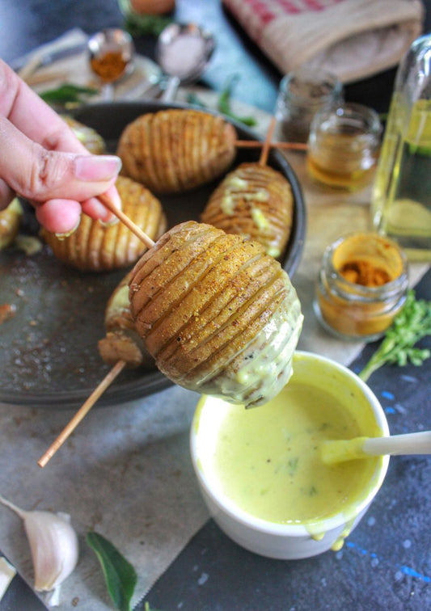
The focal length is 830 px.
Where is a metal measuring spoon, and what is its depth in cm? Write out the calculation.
Location: (183, 55)
Edge pixels: (166, 101), (194, 23)
Span in pixels = √((194 − 166)² + (101 − 23)²) = 83 px
True span ≈ 5.8 cm
Depth = focal length × true span ÷ span in pixels = 830 × 5.8 ÷ 83 = 58.0 cm
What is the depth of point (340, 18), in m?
0.566
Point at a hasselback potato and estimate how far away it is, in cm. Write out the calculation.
Location: (217, 313)
Edge pixels: (157, 242), (280, 389)
Span in pixels = √((280 − 157)² + (389 − 242)²) = 192 px
True span ≈ 6.9 cm
Depth = focal length × true span ÷ span in pixels = 830 × 6.9 ÷ 192 = 29.8 cm
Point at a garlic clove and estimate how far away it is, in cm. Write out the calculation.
Location: (51, 548)
Edge pixels: (45, 511), (56, 586)
Span in pixels = √((56 − 45)² + (586 − 511)²) = 76 px
True span ≈ 3.3 cm
Depth = focal length × true span ÷ span in pixels = 830 × 3.3 ÷ 76 = 36.0 cm
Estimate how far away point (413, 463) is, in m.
0.390
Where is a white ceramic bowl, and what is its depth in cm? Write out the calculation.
Location: (280, 532)
Edge pixels: (234, 540), (358, 378)
Span in pixels = √((358 − 234)² + (540 − 378)²) = 204 px
True span ≈ 8.3 cm
Depth = focal length × true span ÷ span in pixels = 830 × 8.3 ÷ 204 = 33.8 cm
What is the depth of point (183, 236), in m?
0.308
